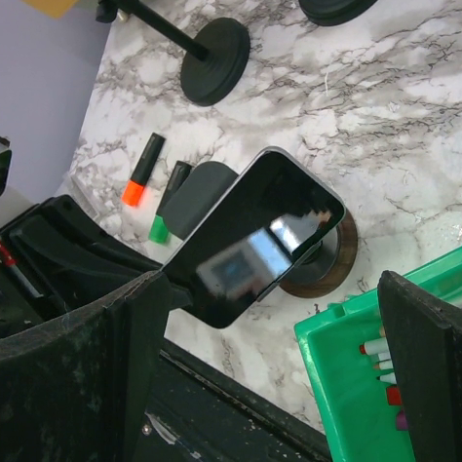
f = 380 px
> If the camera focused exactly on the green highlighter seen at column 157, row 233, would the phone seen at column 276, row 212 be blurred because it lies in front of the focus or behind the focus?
in front of the focus
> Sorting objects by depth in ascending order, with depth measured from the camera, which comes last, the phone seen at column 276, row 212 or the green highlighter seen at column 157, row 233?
the green highlighter
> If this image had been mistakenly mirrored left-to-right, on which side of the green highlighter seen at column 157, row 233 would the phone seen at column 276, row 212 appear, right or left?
left
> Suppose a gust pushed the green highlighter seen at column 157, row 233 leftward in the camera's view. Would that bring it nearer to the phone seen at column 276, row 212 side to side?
no
